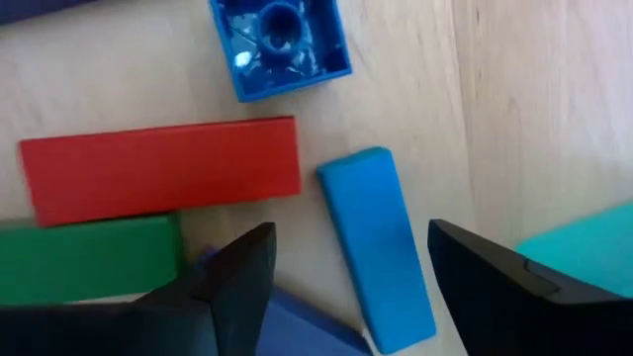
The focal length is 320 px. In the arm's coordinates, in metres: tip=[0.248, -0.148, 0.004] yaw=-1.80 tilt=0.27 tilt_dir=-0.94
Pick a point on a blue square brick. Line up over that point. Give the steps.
Blue square brick: pixel (280, 44)
Where the gripper would land: (349, 234)
Offset right in the picture ≈ -0.023 m
Offset up in the picture ≈ 0.057 m
Picture right, in the arm's axes = (cos(yaw), sin(yaw)) = (cos(-1.80), sin(-1.80)) = (-0.227, -0.974)
Picture up, in the arm's axes = (-sin(yaw), cos(yaw)) = (0.974, -0.227)
Move = offset right * picture right + offset up * picture up = -0.023 * (-0.227, -0.974) + 0.057 * (0.974, -0.227) = (0.061, 0.009) m
Target = tip + move = (0.248, -0.148) + (0.061, 0.009) = (0.309, -0.139) m
Length of the move = sqrt(0.061^2 + 0.009^2) = 0.062 m
Lined up before moving (within 0.02 m)? 0.062 >= 0.02, so no
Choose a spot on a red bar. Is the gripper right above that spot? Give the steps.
Red bar: pixel (158, 183)
Where the gripper would land: (349, 234)
Offset right in the picture ≈ -0.059 m
Offset up in the picture ≈ 0.019 m
Picture right, in the arm's axes = (cos(yaw), sin(yaw)) = (cos(-1.80), sin(-1.80)) = (-0.227, -0.974)
Picture up, in the arm's axes = (-sin(yaw), cos(yaw)) = (0.974, -0.227)
Move = offset right * picture right + offset up * picture up = -0.059 * (-0.227, -0.974) + 0.019 * (0.974, -0.227) = (0.032, 0.053) m
Target = tip + move = (0.248, -0.148) + (0.032, 0.053) = (0.280, -0.095) m
Length of the move = sqrt(0.032^2 + 0.053^2) = 0.062 m
Lined up (within 0.02 m)? 0.062 >= 0.02, so no
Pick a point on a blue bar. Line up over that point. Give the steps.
Blue bar: pixel (381, 247)
Where the gripper would land: (349, 234)
Offset right in the picture ≈ 0.010 m
Offset up in the picture ≈ -0.005 m
Picture right, in the arm's axes = (cos(yaw), sin(yaw)) = (cos(-1.80), sin(-1.80)) = (-0.227, -0.974)
Picture up, in the arm's axes = (-sin(yaw), cos(yaw)) = (0.974, -0.227)
Move = offset right * picture right + offset up * picture up = 0.010 * (-0.227, -0.974) + (-0.005) * (0.974, -0.227) = (-0.007, -0.009) m
Target = tip + move = (0.248, -0.148) + (-0.007, -0.009) = (0.241, -0.157) m
Length of the move = sqrt((-0.007)^2 + (-0.009)^2) = 0.011 m
Lined up before moving (within 0.02 m)? 0.011 < 0.02, so yes
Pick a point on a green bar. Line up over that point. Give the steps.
Green bar: pixel (89, 257)
Where the gripper would land: (349, 234)
Offset right in the picture ≈ -0.080 m
Offset up in the picture ≈ -0.002 m
Picture right, in the arm's axes = (cos(yaw), sin(yaw)) = (cos(-1.80), sin(-1.80)) = (-0.227, -0.974)
Picture up, in the arm's axes = (-sin(yaw), cos(yaw)) = (0.974, -0.227)
Move = offset right * picture right + offset up * picture up = -0.080 * (-0.227, -0.974) + (-0.002) * (0.974, -0.227) = (0.016, 0.078) m
Target = tip + move = (0.248, -0.148) + (0.016, 0.078) = (0.264, -0.070) m
Length of the move = sqrt(0.016^2 + 0.078^2) = 0.080 m
Lined up before moving (within 0.02 m)? 0.080 >= 0.02, so no
